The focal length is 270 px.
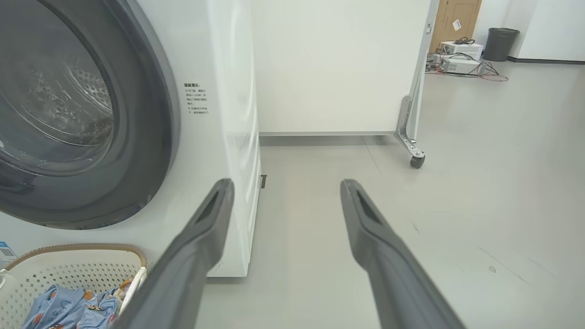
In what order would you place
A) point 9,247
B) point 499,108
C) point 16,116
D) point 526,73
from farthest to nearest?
point 526,73, point 499,108, point 9,247, point 16,116

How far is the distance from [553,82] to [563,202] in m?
1.847

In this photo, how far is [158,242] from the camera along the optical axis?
517mm

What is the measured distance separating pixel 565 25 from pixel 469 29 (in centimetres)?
78.7

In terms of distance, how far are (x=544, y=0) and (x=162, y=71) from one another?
3.359m

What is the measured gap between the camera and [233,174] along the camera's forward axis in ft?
1.498

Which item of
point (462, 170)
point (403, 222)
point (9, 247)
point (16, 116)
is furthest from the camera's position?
point (462, 170)

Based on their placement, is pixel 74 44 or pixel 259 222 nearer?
pixel 74 44

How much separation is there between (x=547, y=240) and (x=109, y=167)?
1.043 meters

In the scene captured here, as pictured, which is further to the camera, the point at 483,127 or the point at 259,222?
the point at 483,127

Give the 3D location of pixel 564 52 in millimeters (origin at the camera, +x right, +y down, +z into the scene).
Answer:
(2540, -1043, 2596)

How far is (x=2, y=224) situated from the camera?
1.577ft

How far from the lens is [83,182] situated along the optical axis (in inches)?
16.24

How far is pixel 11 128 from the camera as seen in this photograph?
17.12 inches

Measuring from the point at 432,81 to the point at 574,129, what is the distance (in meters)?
0.937

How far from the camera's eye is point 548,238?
73.3cm

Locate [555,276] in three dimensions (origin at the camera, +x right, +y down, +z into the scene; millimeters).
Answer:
(619, 264, 625)

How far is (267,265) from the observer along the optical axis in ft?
2.127

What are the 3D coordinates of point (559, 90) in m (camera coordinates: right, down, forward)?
(1.871, -0.519, 1.949)

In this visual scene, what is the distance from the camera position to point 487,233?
753mm

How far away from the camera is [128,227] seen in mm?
495

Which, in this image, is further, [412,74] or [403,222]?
[412,74]

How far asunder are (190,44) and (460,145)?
1214 millimetres
